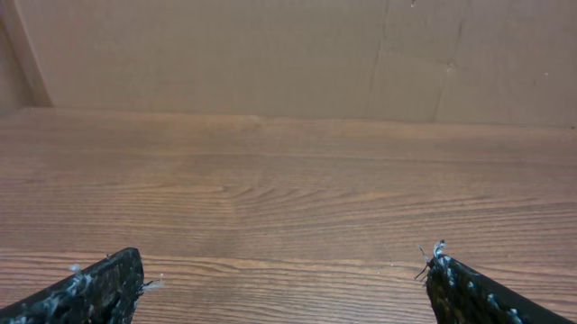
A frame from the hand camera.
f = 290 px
Prompt: Along the viewing direction, how far away is the surface at (x=425, y=280)? Reply in plain English.
Response: Depth: 288 millimetres.

Prompt: Along the viewing direction, how far away is the surface at (x=161, y=67)? Reply in plain English.
Response: Depth: 575 millimetres.

Prompt: Along the viewing direction, how far away is the brown cardboard wall seen at (x=270, y=54)? Reply in plain English.
Response: Depth: 558 millimetres.

Prompt: Along the viewing direction, how far away is the surface at (x=114, y=115)? Reply in plain English.
Response: Depth: 595 millimetres.

